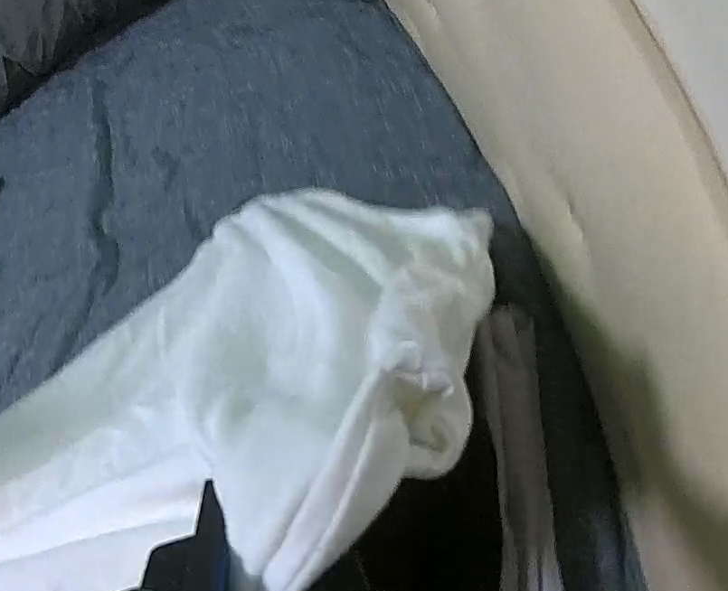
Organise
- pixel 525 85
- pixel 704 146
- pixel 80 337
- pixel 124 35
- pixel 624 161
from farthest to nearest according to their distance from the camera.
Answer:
pixel 124 35
pixel 80 337
pixel 525 85
pixel 624 161
pixel 704 146

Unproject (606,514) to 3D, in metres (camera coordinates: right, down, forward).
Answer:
(0.181, 0.149, 0.352)

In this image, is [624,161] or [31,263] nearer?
[624,161]

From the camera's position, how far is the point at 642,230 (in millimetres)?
210

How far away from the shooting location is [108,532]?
0.474ft

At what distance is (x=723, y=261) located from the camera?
153mm

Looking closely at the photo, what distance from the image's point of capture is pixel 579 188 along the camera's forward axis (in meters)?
0.267

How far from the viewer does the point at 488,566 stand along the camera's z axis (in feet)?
0.970

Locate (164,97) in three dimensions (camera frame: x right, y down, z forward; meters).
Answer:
(-0.277, -0.296, 0.739)

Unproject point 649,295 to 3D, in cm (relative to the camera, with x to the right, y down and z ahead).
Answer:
(12.8, -0.3, 22.5)

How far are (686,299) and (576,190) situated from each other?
0.333 feet

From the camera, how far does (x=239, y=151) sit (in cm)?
63.5

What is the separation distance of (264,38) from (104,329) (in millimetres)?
437

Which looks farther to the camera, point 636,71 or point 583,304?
point 583,304

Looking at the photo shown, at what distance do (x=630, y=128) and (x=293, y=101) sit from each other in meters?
0.505

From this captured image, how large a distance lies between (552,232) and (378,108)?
276 millimetres

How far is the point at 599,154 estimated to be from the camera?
0.733 ft

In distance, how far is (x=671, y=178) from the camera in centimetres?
16.9

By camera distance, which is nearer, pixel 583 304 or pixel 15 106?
pixel 583 304

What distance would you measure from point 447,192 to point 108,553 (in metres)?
0.418

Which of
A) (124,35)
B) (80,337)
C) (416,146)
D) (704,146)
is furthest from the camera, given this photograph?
(124,35)

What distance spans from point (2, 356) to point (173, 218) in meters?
0.345

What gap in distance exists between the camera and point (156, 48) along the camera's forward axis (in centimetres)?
79.8
